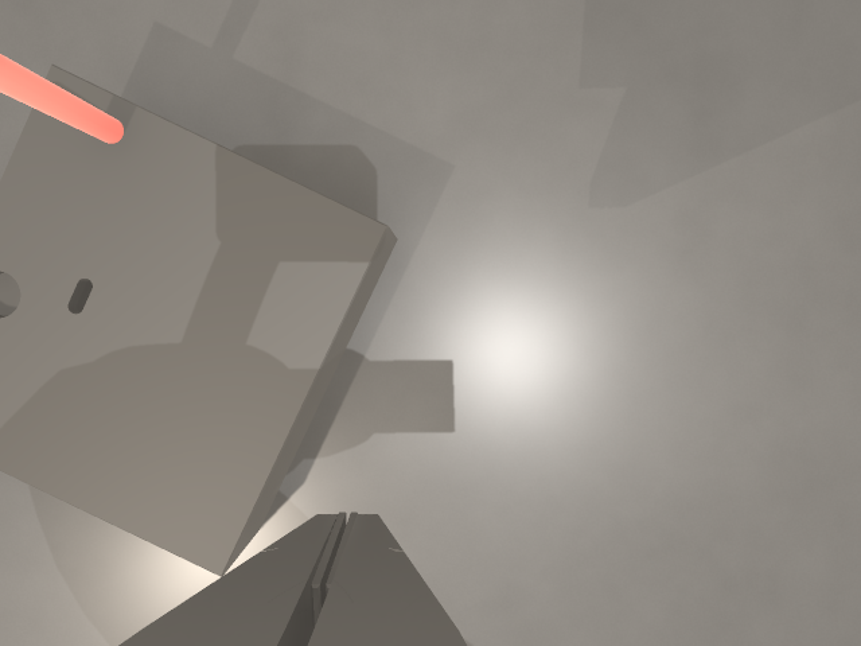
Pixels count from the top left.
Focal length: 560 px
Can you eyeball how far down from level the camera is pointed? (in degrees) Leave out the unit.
88

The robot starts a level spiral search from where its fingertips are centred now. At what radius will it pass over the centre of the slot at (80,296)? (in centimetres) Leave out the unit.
11

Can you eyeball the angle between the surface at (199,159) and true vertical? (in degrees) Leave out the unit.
90

